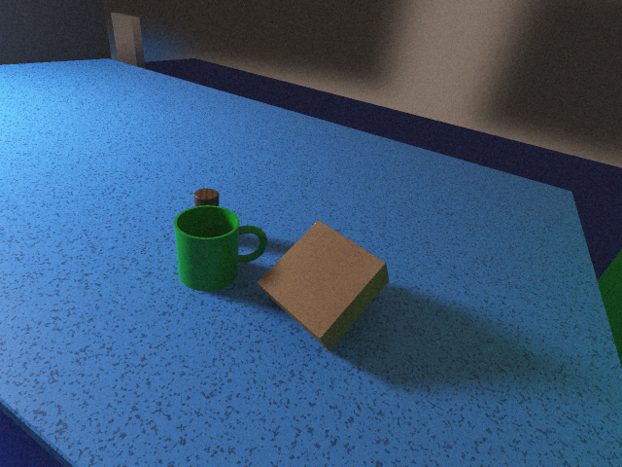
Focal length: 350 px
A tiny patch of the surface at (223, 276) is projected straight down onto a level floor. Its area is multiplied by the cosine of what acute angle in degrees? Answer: 90
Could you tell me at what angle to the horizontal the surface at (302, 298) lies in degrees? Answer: 31
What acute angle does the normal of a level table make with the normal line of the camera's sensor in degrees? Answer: 57
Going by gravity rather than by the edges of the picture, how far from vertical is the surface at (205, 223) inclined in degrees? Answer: 0
